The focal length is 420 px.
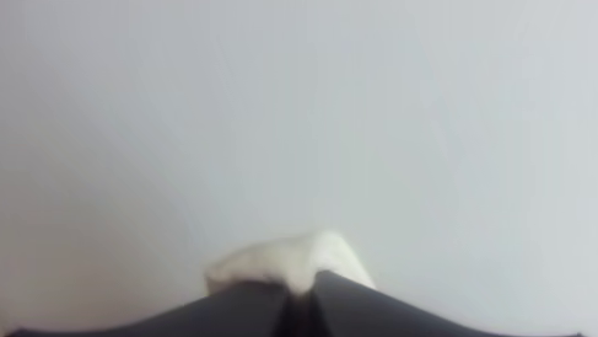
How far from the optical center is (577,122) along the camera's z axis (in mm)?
446

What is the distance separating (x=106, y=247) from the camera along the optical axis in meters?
0.712

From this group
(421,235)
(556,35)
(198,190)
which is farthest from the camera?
(198,190)

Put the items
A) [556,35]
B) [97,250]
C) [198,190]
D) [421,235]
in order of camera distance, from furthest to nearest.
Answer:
[97,250]
[198,190]
[421,235]
[556,35]

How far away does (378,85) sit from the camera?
51.1 centimetres

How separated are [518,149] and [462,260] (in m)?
0.165

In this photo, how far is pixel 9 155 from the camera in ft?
2.504

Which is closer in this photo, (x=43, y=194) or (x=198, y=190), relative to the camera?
(x=198, y=190)

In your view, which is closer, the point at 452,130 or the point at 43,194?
the point at 452,130

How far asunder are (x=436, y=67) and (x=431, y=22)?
0.055 meters

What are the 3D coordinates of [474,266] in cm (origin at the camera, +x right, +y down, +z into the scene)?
(23.6, 13.2, 52.5)

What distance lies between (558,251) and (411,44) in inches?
13.33

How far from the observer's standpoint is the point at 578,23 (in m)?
0.418

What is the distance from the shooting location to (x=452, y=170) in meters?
0.507

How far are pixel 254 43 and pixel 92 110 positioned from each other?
32.1 centimetres

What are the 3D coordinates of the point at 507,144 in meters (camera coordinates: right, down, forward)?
(0.260, -0.030, 0.480)

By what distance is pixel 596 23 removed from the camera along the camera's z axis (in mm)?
410

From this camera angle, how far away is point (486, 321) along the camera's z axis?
536mm

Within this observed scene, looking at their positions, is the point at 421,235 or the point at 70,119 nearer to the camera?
the point at 421,235

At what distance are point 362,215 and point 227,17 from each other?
0.325 metres

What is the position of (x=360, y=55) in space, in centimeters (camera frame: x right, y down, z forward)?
(7.6, -14.0, 50.9)

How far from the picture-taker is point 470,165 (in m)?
0.500

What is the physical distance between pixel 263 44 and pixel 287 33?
3.7cm
